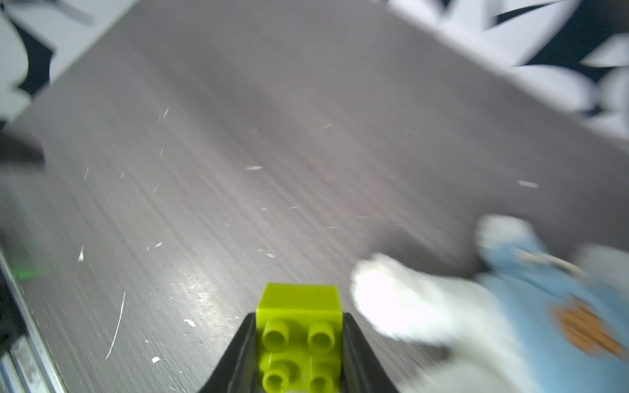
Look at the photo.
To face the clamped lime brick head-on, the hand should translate 0.2 centimetres to the left and 1.7 centimetres up.
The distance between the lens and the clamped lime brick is 8.0 centimetres.
